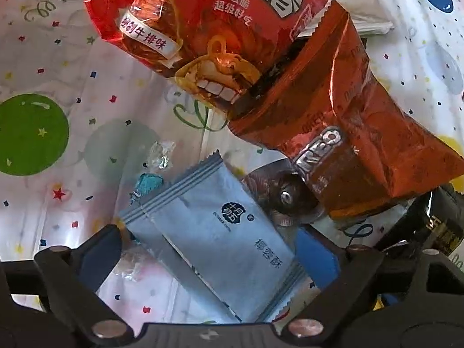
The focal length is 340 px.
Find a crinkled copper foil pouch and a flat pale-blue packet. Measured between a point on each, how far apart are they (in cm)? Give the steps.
Crinkled copper foil pouch: pixel (346, 121), depth ≈ 11.9 cm
Flat pale-blue packet: pixel (217, 233), depth ≈ 14.8 cm
Offset in the image plane ≈ 6.8 cm
Depth offset = 14.8 - 11.9 = 2.9 cm
Straight-line distance = √(offset in the image plane² + depth offset²) = √(6.8² + 2.9²) = 7.4 cm
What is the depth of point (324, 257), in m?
0.110
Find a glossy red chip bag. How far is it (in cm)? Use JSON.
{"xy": [230, 1], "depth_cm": 13.0}
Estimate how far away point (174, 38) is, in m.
0.123
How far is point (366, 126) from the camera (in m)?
0.123
